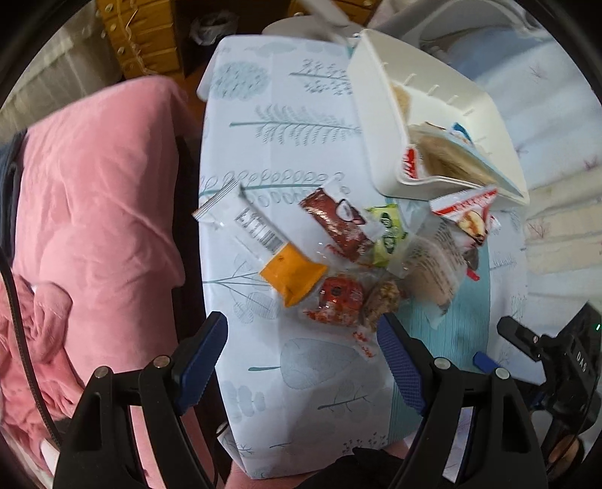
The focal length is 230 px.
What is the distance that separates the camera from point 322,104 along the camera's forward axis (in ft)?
0.84

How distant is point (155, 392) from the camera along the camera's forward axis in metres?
0.05

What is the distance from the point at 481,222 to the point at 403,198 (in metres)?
0.10

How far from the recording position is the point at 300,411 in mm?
214

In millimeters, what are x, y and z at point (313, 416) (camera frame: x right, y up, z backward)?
(16, -183, -216)

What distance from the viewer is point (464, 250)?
23.2 cm

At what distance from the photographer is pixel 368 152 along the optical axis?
248 mm

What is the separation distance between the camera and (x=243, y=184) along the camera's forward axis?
22.4 cm

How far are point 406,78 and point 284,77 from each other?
0.700 ft

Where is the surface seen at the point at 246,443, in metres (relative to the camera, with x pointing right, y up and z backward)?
(-0.061, -0.215, -0.196)

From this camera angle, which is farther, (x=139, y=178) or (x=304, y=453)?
(x=139, y=178)

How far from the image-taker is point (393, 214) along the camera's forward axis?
24.1cm

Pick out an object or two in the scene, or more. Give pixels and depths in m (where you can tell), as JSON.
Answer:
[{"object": "dark red packet", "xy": [339, 226], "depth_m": 0.226}, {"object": "large clear packet", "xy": [433, 267]}, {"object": "teal mat", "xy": [463, 327], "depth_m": 0.276}, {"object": "red-and-white packet", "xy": [467, 211], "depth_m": 0.202}, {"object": "white tray", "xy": [380, 124], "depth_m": 0.208}, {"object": "clear-wrapped nutty biscuit", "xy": [384, 301]}]

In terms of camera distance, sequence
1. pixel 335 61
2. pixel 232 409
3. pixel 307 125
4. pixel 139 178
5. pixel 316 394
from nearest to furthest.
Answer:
pixel 232 409 < pixel 316 394 < pixel 307 125 < pixel 335 61 < pixel 139 178

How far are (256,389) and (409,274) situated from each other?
0.20 m

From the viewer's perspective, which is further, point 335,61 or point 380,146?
point 335,61

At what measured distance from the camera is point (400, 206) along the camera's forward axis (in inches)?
10.39

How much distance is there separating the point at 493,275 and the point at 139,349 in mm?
638
